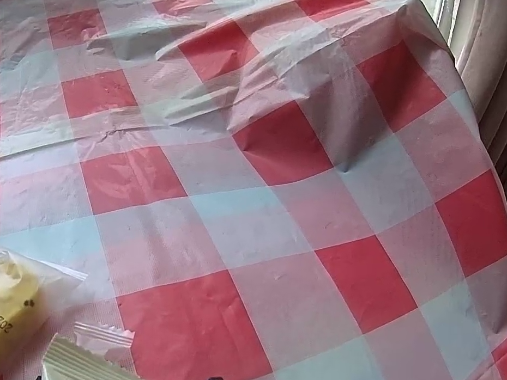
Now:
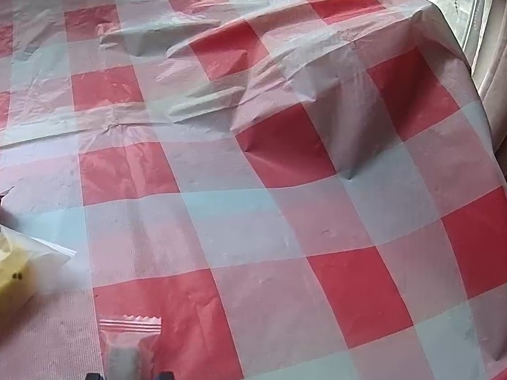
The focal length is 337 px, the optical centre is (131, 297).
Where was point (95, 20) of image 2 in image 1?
[80, 25]
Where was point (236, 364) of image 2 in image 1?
[264, 360]
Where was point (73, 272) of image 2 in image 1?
[93, 283]
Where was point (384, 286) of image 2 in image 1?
[387, 272]
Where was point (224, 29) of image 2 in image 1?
[212, 30]
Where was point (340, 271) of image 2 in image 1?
[347, 261]
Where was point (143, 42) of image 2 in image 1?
[131, 45]
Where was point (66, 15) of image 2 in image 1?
[50, 21]
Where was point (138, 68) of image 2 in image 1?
[129, 72]
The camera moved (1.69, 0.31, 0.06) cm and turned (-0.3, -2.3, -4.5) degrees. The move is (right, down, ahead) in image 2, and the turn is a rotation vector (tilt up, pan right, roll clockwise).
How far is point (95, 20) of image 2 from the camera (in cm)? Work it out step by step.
Same point in image 1: (80, 25)
Lens distortion: too large to triangulate
Estimated depth: about 25.8 cm
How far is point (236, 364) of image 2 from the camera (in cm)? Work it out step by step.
Same point in image 1: (264, 360)
Lens distortion: too large to triangulate
Estimated depth: about 13.3 cm
